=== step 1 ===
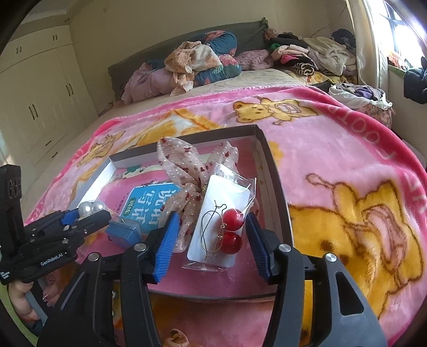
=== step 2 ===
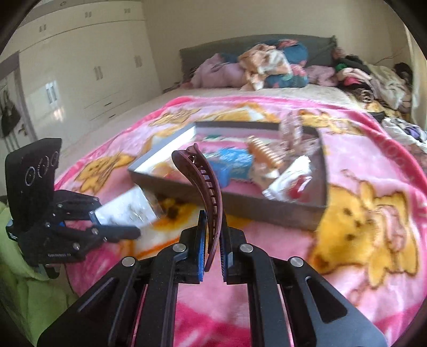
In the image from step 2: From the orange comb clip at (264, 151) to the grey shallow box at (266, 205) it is 7.7 centimeters.
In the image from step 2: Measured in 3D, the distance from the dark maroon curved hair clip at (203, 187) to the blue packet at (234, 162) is 17.7 centimeters.
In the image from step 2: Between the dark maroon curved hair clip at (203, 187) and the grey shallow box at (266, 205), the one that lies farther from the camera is the grey shallow box.
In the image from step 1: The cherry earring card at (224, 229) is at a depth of 10.5 centimeters.
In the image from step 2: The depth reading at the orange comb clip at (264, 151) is 20.4 centimeters.
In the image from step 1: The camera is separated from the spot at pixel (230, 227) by 10.3 centimeters.
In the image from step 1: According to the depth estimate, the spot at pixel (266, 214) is 15.3 centimeters from the camera.
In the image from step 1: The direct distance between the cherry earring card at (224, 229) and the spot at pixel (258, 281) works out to 5.7 centimeters.
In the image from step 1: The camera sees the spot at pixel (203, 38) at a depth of 101.0 centimeters.
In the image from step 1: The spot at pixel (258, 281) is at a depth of 10.7 centimeters.
